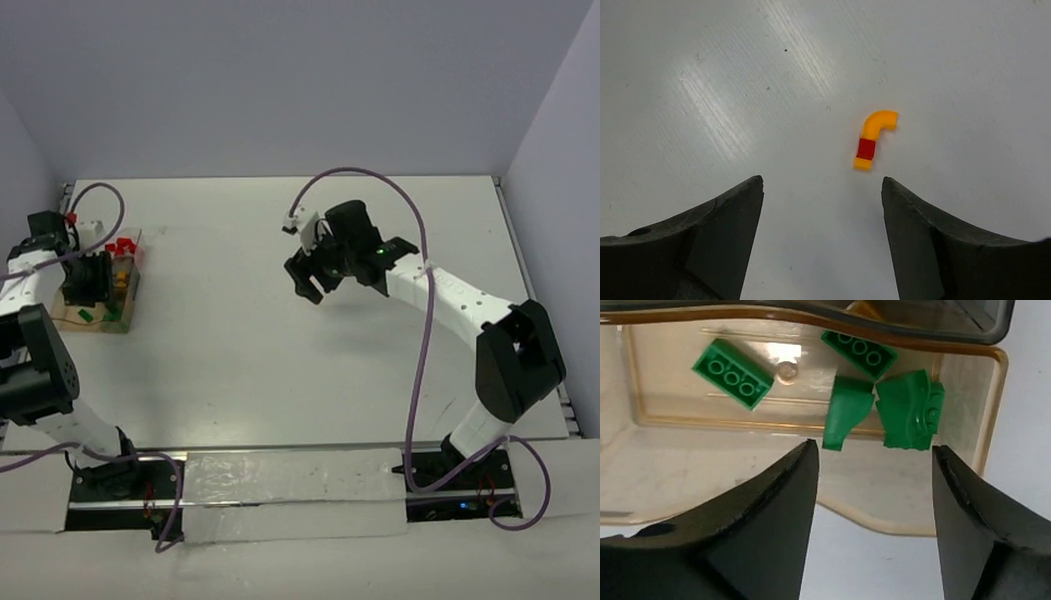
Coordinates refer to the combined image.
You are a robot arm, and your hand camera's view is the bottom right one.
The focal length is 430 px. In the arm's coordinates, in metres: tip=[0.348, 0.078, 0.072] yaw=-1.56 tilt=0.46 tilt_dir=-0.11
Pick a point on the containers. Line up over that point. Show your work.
Containers: at (989, 423)
Where the gripper would land: (873, 391)
Offset right in the image ≈ 0.041 m
Offset up in the image ≈ 0.008 m (measured in the arm's xy plane; from this camera angle, the point appears below the landing spot)
Image right, in the arm's axes = (cos(yaw), sin(yaw)) = (cos(-1.56), sin(-1.56)) = (0.011, -1.000)
Image up, in the arm's axes = (-sin(yaw), cos(yaw)) = (1.000, 0.011)
Move = offset right × image right + offset up × image up = 0.041 × (0.011, -1.000) + 0.008 × (1.000, 0.011) = (0.008, -0.041) m
Goal = tip + move = (0.348, 0.078) + (0.008, -0.041) = (0.356, 0.037) m
Length of the move = √(0.008² + (-0.041)²) = 0.042 m
Lined up to begin with (within 0.02 m)? 0.042 ≥ 0.02, so no
